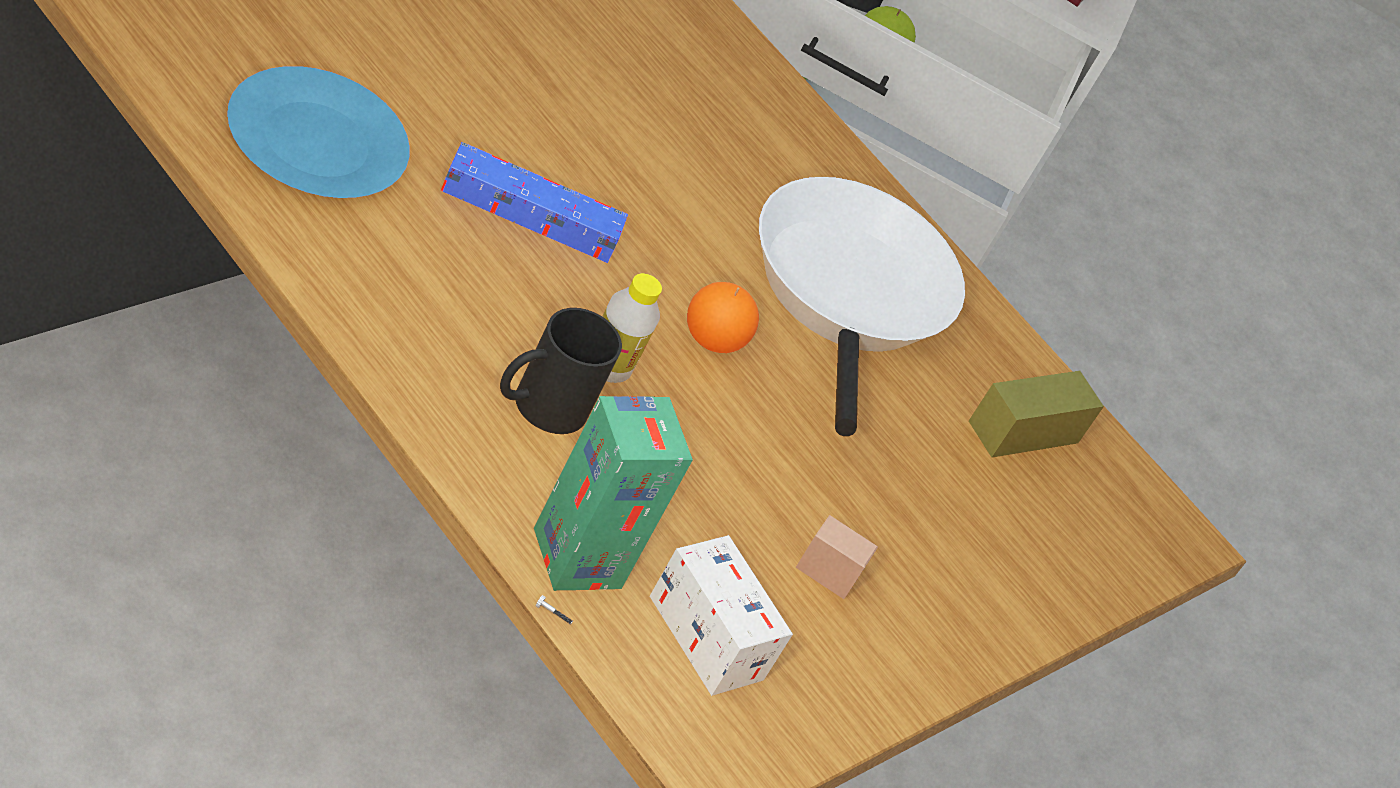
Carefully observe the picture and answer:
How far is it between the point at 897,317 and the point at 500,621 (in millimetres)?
935

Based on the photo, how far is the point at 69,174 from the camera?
135.54 inches

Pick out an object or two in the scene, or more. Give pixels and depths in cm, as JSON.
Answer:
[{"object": "plate", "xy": [318, 132], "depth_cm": 278.7}, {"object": "bottle", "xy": [633, 322], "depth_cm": 264.5}]

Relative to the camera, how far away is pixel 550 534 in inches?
98.41

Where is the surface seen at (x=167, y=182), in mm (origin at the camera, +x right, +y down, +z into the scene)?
(-707, -281, 3592)

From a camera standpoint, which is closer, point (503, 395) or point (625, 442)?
point (625, 442)

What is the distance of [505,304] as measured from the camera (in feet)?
8.933

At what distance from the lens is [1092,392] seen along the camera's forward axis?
2865 millimetres

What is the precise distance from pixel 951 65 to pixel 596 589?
130.0 centimetres

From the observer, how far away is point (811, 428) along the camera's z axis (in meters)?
2.763

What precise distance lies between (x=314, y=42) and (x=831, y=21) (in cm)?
92.3

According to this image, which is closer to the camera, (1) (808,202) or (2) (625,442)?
(2) (625,442)

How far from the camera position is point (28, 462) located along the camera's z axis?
11.540 ft

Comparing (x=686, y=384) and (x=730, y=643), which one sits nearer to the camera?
(x=730, y=643)

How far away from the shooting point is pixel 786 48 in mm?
3637

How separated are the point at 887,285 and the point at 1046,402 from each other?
23.8 centimetres

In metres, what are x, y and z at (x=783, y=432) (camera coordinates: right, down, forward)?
(0.085, 0.039, 2.745)

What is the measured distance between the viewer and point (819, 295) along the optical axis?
9.515 feet
